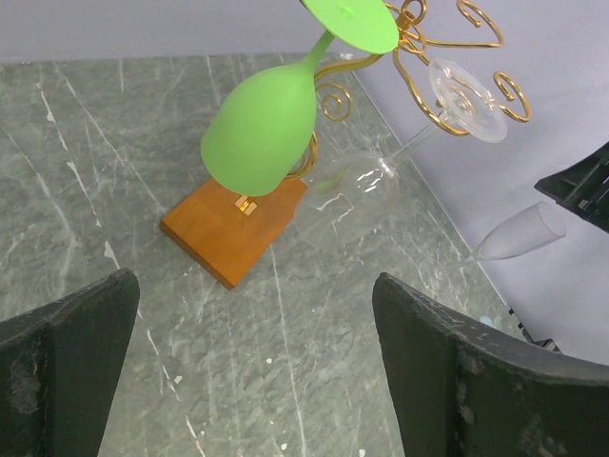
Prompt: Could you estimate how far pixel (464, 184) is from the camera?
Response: approximately 32.6 inches

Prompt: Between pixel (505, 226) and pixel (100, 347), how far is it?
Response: approximately 23.2 inches

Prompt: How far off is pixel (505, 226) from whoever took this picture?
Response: approximately 23.4 inches

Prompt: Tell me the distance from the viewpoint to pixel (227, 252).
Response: approximately 20.0 inches

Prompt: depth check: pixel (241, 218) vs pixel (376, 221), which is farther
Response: pixel (241, 218)

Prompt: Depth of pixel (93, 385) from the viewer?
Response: approximately 4.2 inches

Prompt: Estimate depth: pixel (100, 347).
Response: approximately 4.4 inches

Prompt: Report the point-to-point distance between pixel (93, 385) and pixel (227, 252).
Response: approximately 15.8 inches

